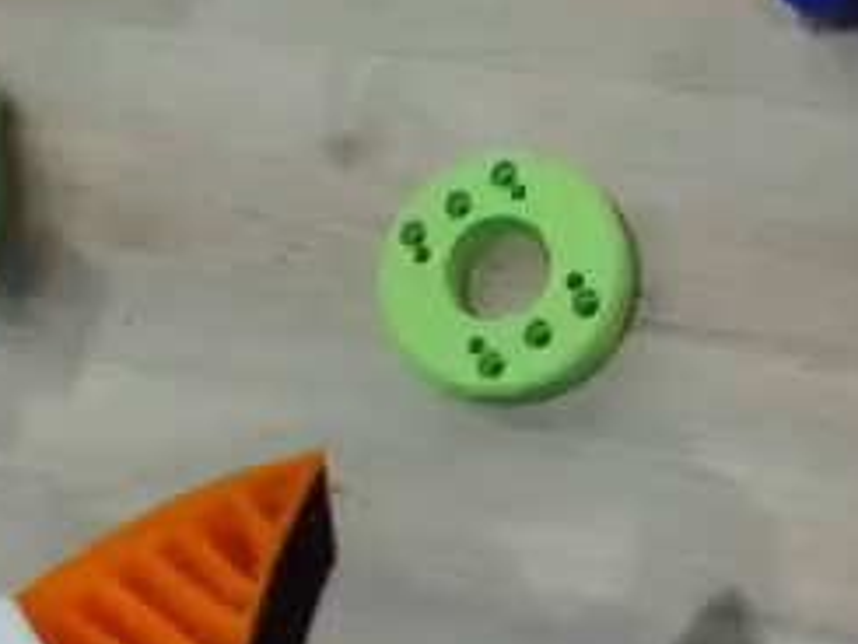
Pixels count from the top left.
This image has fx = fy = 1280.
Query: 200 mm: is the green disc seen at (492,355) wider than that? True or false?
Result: False.
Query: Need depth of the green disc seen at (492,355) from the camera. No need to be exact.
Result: The depth is 44 cm.
